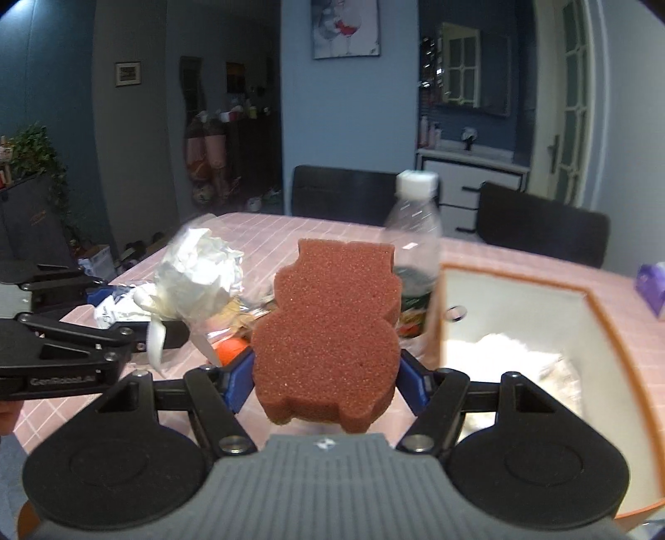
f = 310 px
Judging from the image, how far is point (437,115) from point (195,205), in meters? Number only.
2.39
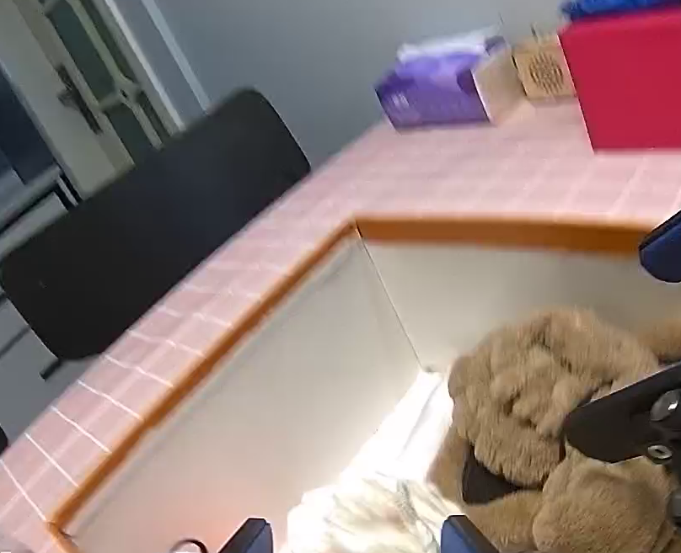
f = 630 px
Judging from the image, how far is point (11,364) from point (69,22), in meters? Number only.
1.06
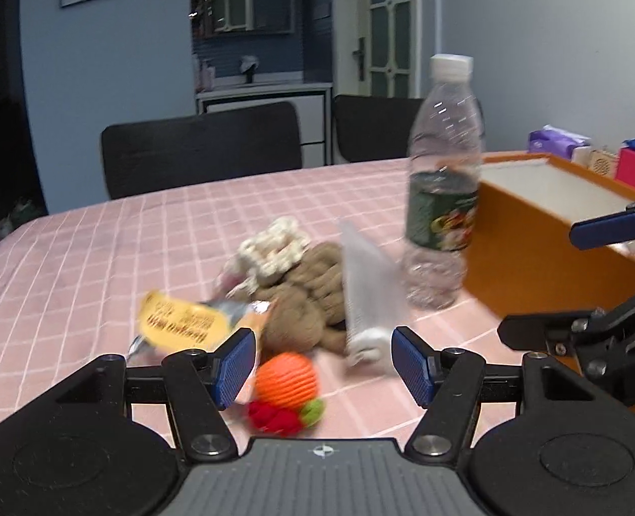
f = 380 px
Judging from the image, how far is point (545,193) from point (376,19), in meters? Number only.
1.68
